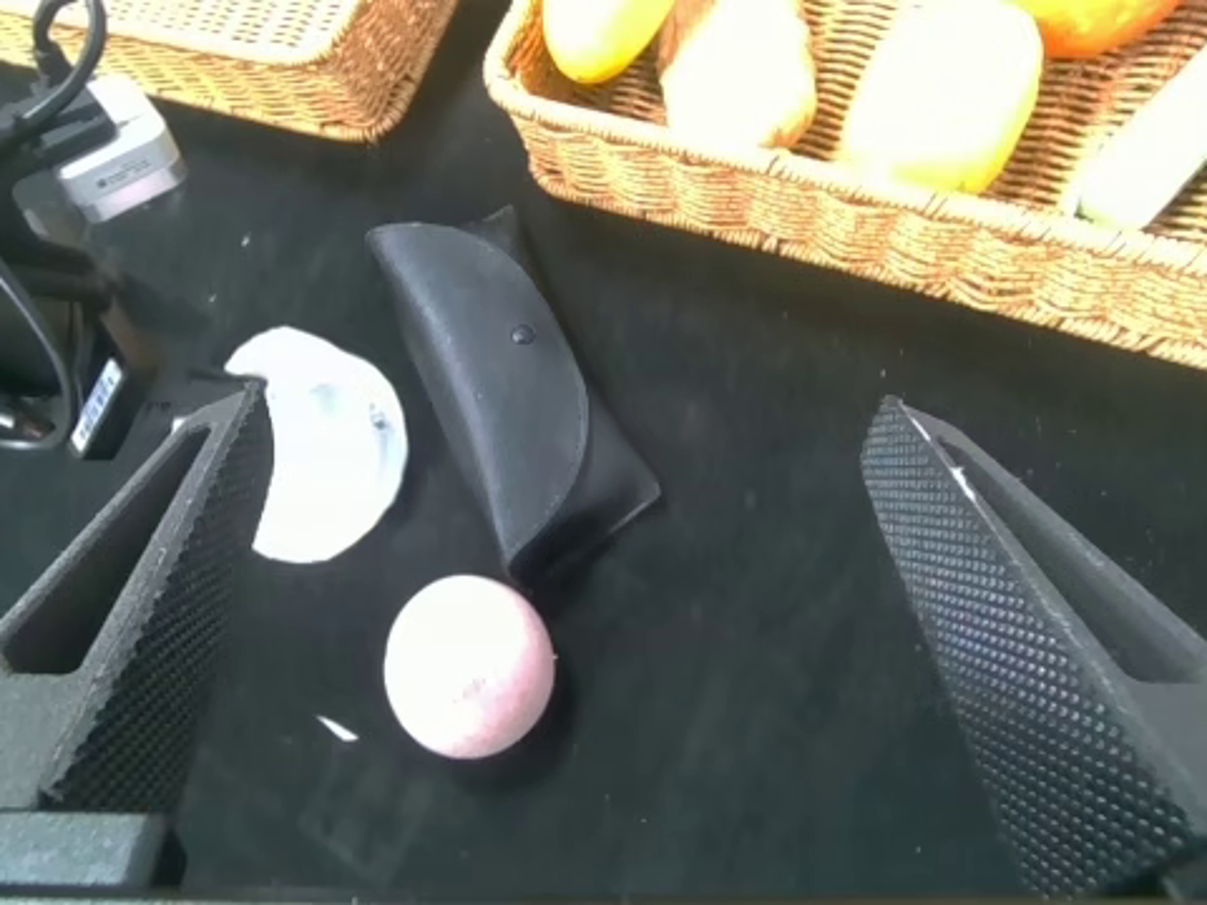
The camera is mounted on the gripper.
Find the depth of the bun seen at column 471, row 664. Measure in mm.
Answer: About 304mm.
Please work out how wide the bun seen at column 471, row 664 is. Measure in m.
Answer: I'd put it at 0.067m.
